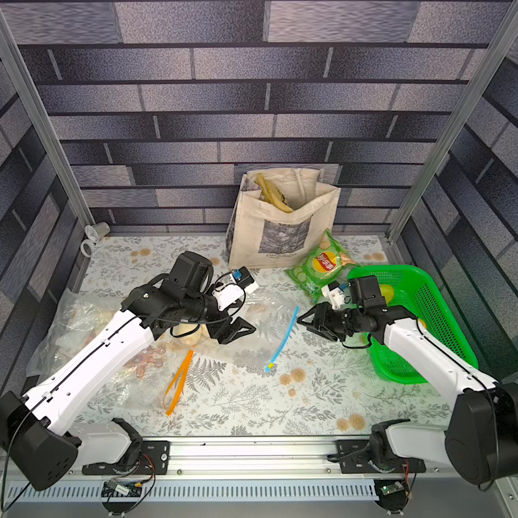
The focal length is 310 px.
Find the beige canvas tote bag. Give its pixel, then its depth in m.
(261, 236), 1.010 m
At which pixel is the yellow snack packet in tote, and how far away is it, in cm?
(271, 194), 96.7 cm
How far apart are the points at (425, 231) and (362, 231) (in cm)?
24.0
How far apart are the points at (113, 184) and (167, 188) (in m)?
0.185
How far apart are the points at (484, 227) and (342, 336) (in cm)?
47.6
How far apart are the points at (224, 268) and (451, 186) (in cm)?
75.8
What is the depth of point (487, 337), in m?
0.816
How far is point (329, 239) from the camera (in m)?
1.023
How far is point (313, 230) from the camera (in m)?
1.038
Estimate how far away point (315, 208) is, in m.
0.926
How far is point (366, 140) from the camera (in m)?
0.983
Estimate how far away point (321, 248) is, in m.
1.027
